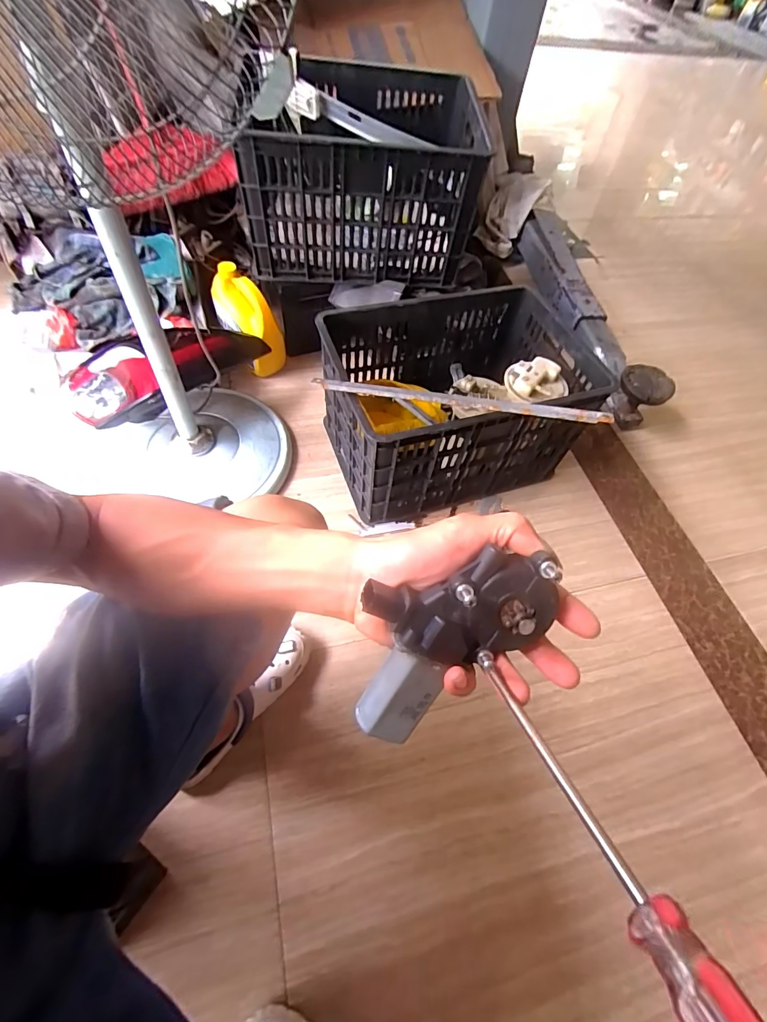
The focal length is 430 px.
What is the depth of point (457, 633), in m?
0.24
